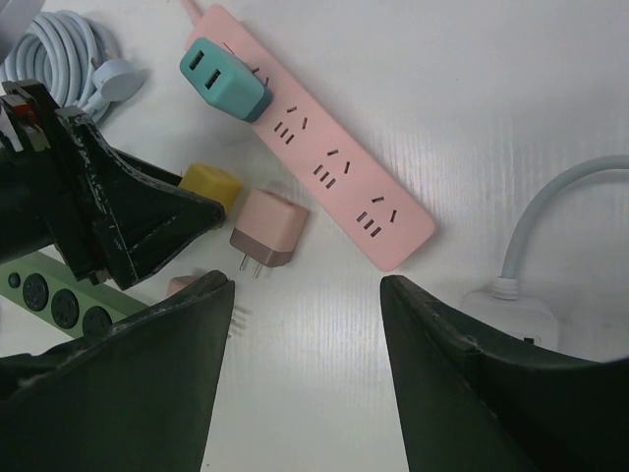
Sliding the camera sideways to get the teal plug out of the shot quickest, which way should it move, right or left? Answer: Right.
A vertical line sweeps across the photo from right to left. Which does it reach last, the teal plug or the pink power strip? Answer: The teal plug.
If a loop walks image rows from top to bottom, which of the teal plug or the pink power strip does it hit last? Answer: The pink power strip.
